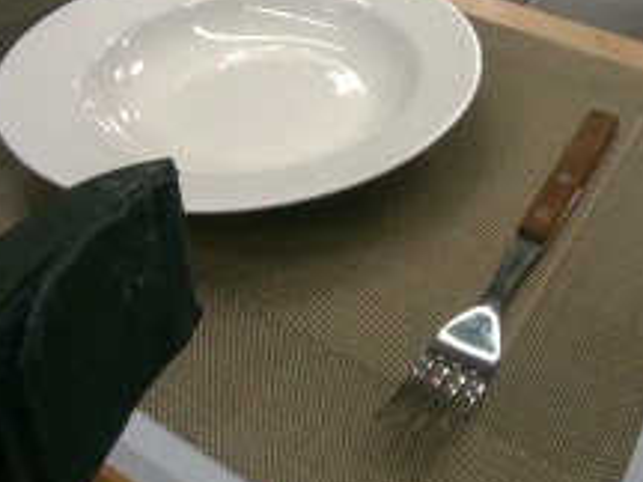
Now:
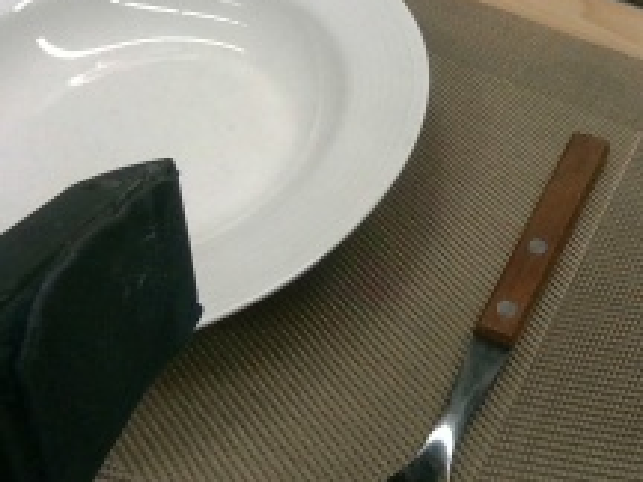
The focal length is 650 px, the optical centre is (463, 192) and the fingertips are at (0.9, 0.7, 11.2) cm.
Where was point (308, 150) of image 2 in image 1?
[383, 113]
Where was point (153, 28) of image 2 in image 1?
[277, 28]
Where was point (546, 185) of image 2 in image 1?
[570, 143]
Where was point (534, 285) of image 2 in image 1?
[563, 201]
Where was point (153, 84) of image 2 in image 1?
[274, 66]
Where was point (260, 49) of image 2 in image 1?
[353, 47]
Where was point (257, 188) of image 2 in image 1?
[342, 138]
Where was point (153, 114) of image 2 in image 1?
[272, 85]
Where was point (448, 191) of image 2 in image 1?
[494, 148]
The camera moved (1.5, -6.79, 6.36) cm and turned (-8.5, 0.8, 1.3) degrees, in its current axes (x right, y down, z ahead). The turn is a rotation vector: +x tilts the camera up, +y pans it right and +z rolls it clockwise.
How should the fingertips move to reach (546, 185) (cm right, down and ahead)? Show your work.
Match in image 1: (570, 143)
Lens distortion: small
Without the rotation = (570, 143) rotated by (8.5, -0.8, -1.3) degrees = (561, 42)
Disparity in y = 42 - 185 = -143 px
Pixels from centre = 42 - 192 = -150 px
Depth = (focal length · move down - pixels from centre · move ahead) / disparity = (650 · (-6.79) - (-150) · 6.36) / (-143) = (-4413.5 - (-954)) / (-143) = -3459.5 / (-143) = 24.2 cm
Right of the camera = (x - centre x) · depth / focal length = (546 - 463) · 24.2 / 650 = 3.1 cm
Down from the camera = (y - centre y) · depth / focal length = (185 - 192) · 24.2 / 650 = -0.3 cm
From the fingertips = (right, down, depth) - fingertips = (3.1, -0.3, 24.2) - (0.9, 0.7, 11.2) = (2.2, -1.0, 13.0) cm
Is that point where the fingertips would close? no
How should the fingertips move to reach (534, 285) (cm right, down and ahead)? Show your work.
Match in image 1: (563, 201)
Lens distortion: small
Without the rotation = (563, 201) rotated by (8.5, -0.8, -1.3) degrees = (554, 102)
Disparity in y = 102 - 285 = -183 px
Pixels from centre = 102 - 192 = -90 px
Depth = (focal length · move down - pixels from centre · move ahead) / disparity = (650 · (-6.79) - (-90) · 6.36) / (-183) = (-4413.5 - (-572.4)) / (-183) = -3841.1 / (-183) = 21.0 cm
Right of the camera = (x - centre x) · depth / focal length = (534 - 463) · 21.0 / 650 = 2.3 cm
Down from the camera = (y - centre y) · depth / focal length = (285 - 192) · 21.0 / 650 = 3.0 cm
From the fingertips = (right, down, depth) - fingertips = (2.3, 3.0, 21.0) - (0.9, 0.7, 11.2) = (1.4, 2.3, 9.8) cm
Is that point where the fingertips would close? no
